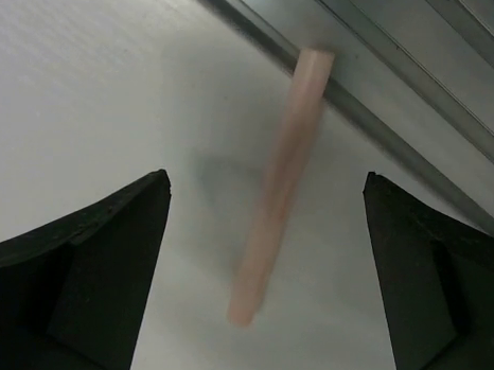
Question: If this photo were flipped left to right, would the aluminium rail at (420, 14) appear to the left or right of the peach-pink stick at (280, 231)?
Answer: Left.

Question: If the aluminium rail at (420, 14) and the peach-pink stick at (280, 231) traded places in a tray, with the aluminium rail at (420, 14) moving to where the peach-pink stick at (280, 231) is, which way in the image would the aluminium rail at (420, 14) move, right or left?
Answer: Left.

